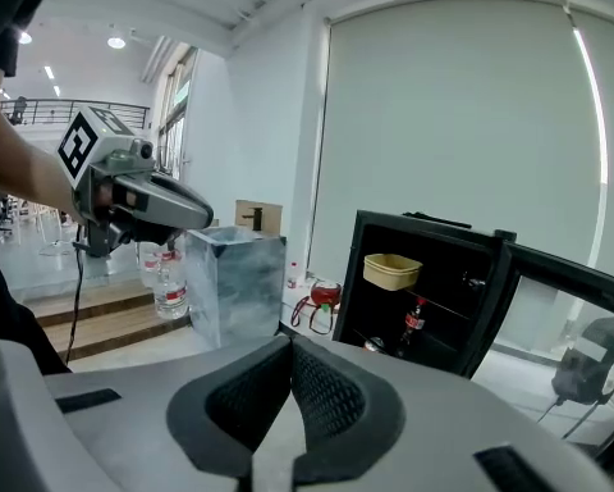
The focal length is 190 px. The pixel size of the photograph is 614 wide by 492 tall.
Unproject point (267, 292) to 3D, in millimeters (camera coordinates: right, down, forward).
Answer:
(-266, 323, 1293)

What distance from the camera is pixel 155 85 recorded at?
4199 millimetres

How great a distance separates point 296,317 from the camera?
1367mm

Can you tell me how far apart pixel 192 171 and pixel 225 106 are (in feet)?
3.376

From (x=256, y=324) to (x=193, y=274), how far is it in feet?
1.813

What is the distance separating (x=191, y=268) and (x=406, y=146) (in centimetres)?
160.3

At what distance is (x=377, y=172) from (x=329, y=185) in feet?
1.194

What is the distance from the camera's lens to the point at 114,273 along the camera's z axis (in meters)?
1.406

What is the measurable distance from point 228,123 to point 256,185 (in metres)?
0.868

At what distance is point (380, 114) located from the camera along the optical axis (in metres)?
1.094

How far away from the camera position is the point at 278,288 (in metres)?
1.366

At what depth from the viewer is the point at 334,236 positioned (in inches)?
55.62

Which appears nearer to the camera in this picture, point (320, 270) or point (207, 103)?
point (320, 270)

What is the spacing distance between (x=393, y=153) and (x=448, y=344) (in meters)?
1.067

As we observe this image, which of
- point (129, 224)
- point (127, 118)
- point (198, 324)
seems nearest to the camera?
point (129, 224)

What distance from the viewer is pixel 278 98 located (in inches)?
49.82

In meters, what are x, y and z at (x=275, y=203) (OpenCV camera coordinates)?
(-0.229, -0.317, 1.392)

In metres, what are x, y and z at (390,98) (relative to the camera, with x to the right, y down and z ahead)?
(0.558, -0.950, 1.031)

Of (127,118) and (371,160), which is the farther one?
(127,118)

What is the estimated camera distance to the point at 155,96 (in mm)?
4079

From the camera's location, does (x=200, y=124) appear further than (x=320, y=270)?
Yes

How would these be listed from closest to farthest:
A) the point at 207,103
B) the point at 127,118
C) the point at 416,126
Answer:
the point at 416,126 → the point at 207,103 → the point at 127,118

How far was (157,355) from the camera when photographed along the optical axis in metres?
1.010
